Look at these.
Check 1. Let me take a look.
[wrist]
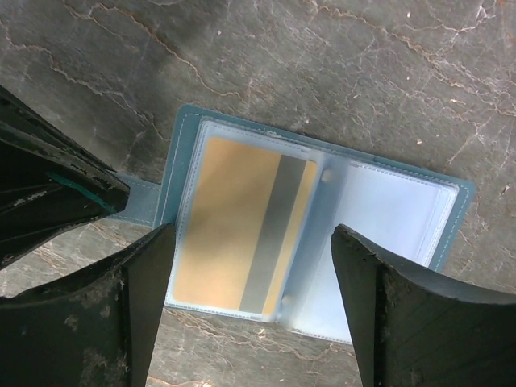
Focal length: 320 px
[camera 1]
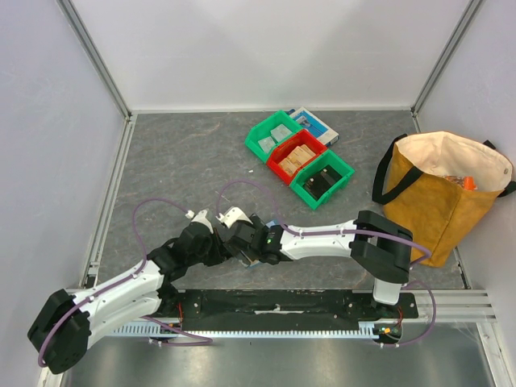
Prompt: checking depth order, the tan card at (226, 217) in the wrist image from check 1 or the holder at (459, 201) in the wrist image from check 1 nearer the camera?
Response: the tan card

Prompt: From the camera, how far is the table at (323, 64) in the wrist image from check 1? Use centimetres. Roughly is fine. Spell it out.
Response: fifteen centimetres

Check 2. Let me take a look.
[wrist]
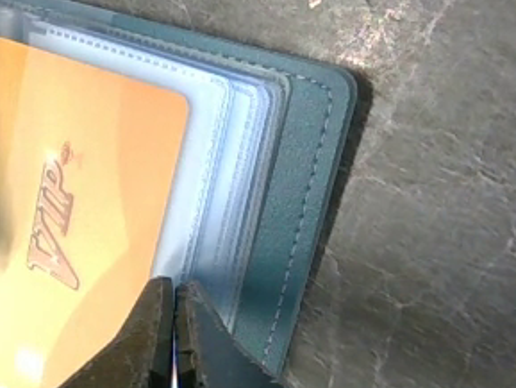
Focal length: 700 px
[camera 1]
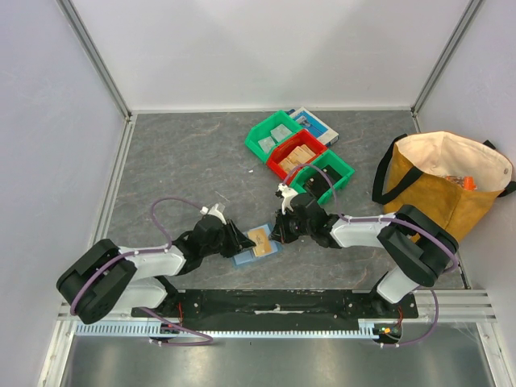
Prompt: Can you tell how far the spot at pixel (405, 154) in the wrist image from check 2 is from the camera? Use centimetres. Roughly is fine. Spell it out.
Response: fourteen centimetres

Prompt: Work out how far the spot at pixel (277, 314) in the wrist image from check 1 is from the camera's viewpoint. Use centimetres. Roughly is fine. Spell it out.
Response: seventeen centimetres

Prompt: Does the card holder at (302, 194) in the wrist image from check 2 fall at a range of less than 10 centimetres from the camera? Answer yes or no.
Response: no

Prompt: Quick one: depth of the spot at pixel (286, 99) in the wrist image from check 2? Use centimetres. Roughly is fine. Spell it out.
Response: fourteen centimetres

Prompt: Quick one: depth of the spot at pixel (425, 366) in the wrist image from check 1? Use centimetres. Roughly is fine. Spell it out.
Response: seven centimetres

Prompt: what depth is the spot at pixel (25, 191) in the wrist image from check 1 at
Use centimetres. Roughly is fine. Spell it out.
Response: nine centimetres

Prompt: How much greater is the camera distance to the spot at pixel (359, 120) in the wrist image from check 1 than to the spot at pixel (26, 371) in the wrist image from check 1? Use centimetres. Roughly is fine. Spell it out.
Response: ten centimetres

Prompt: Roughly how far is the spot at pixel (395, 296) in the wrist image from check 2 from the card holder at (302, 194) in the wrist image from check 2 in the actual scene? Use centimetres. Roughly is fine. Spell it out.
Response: three centimetres

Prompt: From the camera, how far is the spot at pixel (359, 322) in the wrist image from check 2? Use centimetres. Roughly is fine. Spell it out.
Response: fourteen centimetres

